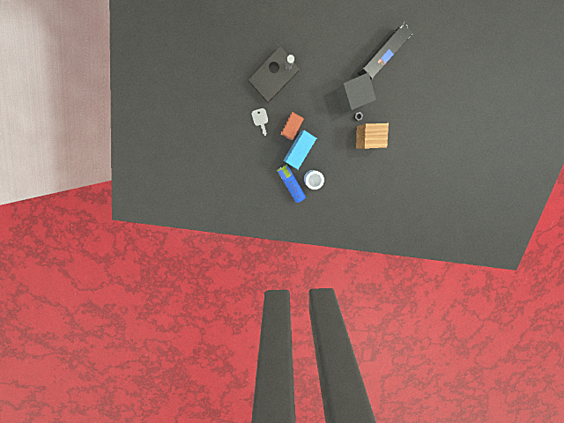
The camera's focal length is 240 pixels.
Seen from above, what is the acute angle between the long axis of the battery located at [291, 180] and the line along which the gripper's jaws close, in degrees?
~62°
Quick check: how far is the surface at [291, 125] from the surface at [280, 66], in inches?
~3.6 inches
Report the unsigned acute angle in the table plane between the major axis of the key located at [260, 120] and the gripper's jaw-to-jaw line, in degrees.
~77°
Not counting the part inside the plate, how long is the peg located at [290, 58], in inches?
~1.3 inches
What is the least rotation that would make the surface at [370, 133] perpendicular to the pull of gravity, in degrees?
~0°
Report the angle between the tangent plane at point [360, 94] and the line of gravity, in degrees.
~90°
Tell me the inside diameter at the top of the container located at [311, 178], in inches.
~0.9 inches
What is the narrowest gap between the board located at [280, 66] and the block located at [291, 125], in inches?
~1.5 inches
